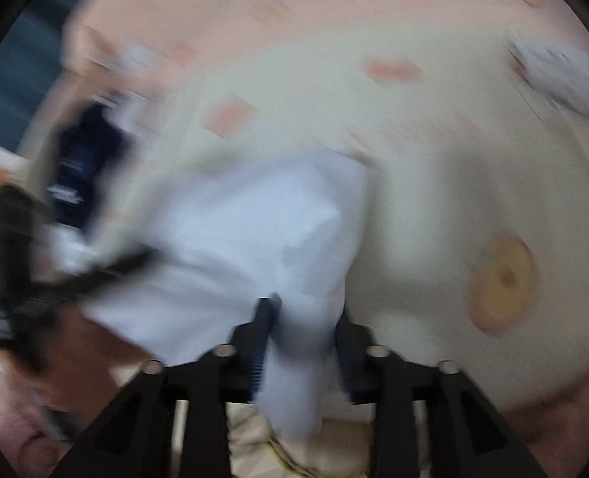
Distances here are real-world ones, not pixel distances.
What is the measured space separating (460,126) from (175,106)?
41.0 cm

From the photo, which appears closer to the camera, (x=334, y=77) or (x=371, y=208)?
(x=371, y=208)

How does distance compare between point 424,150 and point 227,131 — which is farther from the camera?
point 227,131

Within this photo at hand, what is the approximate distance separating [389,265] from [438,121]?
4.73 inches

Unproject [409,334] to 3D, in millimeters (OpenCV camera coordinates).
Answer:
(67, 55, 119)

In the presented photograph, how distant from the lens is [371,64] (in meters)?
0.186

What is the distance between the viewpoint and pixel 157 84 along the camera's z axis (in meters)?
0.446

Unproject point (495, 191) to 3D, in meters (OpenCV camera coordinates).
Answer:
(0.132, -0.033, 0.115)

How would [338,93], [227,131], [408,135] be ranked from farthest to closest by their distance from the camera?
[227,131] > [338,93] > [408,135]

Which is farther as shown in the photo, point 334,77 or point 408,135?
point 334,77

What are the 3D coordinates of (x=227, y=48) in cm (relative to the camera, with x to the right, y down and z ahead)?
(-12.7, -35.8, 33.1)

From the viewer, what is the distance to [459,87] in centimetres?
14.1

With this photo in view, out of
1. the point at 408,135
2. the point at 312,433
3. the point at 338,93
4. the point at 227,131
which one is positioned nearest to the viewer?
the point at 312,433

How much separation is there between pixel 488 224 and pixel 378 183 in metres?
0.080

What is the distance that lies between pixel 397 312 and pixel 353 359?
0.062 m

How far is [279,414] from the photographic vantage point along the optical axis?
120mm

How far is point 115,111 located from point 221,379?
0.478 m

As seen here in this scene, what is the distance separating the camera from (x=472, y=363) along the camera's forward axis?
0.317ft

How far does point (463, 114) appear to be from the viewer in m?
0.136

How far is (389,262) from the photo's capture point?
0.448 ft

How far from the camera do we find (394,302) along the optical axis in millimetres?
128

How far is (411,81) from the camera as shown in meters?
0.162

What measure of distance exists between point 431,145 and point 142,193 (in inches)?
13.57
